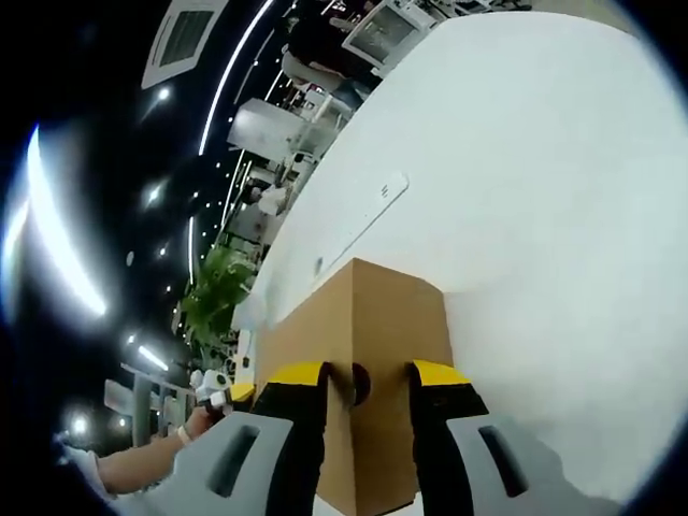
camera-to-strip located at 361,221 distance (centimetres) ... 35.7
the surface at 194,380 minus the surface at 490,184 depth (centimetres) ... 14.5
direct distance the surface at 248,211–the surface at 490,184 (centimetres) ... 635.0
camera-to-surface at 200,409 distance (centimetres) ... 26.0
the surface at 309,242 z distance from camera (centimetres) ... 57.3
the surface at 426,275 observed depth (centimetres) ... 20.8
further back: the surface at 534,285 or the surface at 248,211 ... surface at 248,211
